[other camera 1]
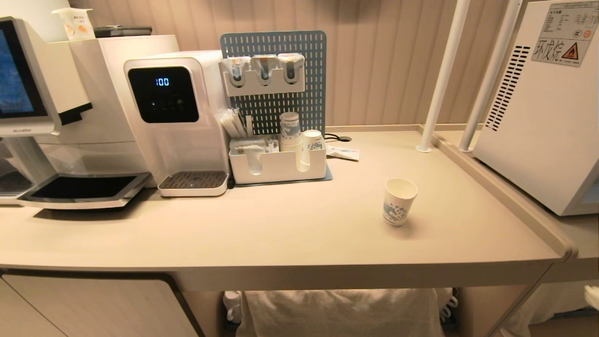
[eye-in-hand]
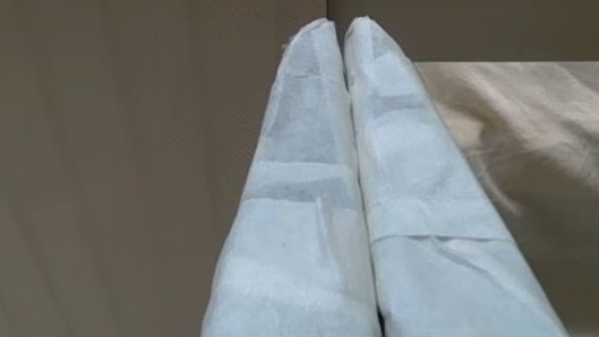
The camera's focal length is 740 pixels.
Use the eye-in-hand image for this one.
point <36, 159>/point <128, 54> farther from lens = point <36, 159>
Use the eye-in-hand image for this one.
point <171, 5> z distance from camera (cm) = 36
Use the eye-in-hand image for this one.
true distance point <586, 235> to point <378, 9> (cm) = 42
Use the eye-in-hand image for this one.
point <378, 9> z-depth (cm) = 38
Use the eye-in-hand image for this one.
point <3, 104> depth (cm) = 41
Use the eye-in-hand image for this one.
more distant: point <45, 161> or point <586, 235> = point <586, 235>
